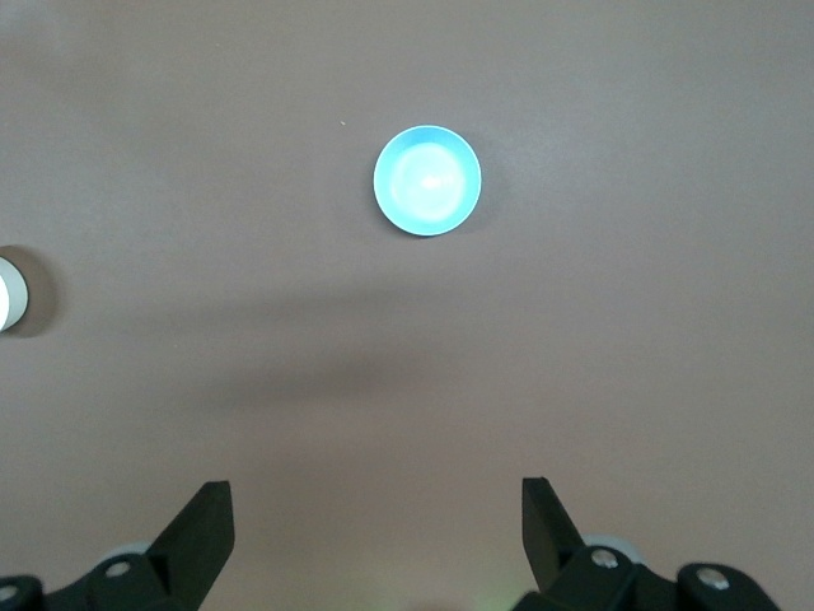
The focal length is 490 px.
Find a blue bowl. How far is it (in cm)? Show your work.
Position in the image: (427, 168)
Edge pixels: (427, 126), (427, 234)
Size in pixels = 234 - 126 = 108 px
True size ≈ 12.3 cm
Depth = focal length × true size / size in pixels = 490 × 12.3 / 108 = 55.8 cm
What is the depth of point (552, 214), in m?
0.589
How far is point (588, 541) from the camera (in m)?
0.662
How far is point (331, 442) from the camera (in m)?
0.654
